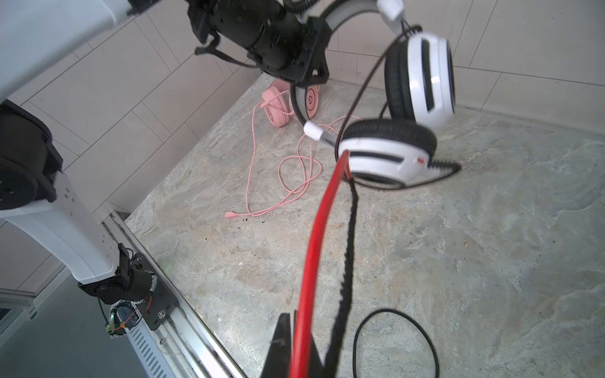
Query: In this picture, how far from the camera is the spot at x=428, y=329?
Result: about 0.34 m
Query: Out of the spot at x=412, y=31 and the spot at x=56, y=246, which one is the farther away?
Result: the spot at x=56, y=246
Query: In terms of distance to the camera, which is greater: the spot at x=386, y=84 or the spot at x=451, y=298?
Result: the spot at x=451, y=298
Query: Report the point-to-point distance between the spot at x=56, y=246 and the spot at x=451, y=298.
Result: about 0.60 m
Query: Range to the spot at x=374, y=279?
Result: about 0.40 m
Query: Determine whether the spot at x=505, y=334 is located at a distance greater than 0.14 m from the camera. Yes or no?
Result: yes
